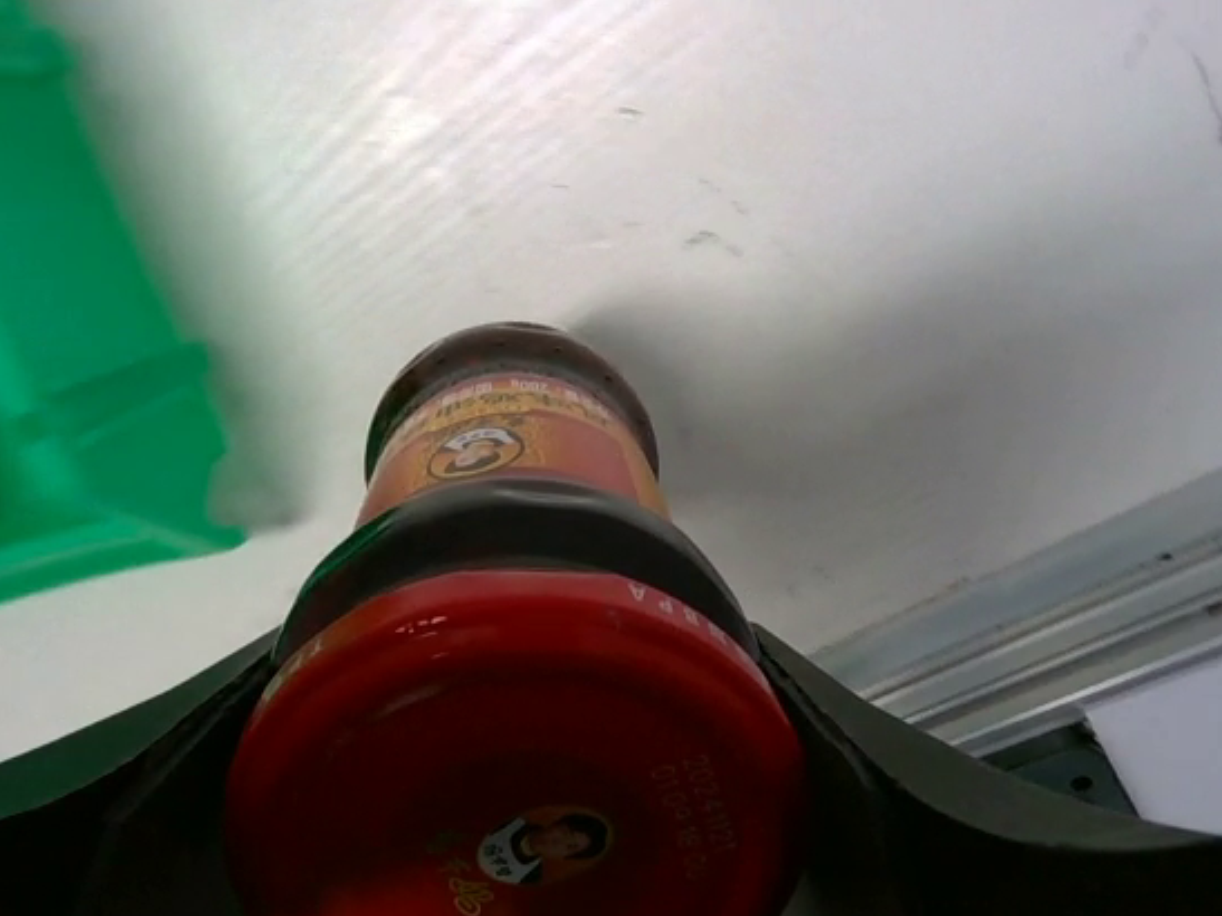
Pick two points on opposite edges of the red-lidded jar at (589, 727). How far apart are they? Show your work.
Physical size ~ 6.2 cm
Endpoints: (297, 600), (801, 820)
Apparent size = sqrt((801 - 297)**2 + (820 - 600)**2) = 550 px
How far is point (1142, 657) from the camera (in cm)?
26.2
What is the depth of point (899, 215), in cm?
22.5
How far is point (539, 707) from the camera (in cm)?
8.6
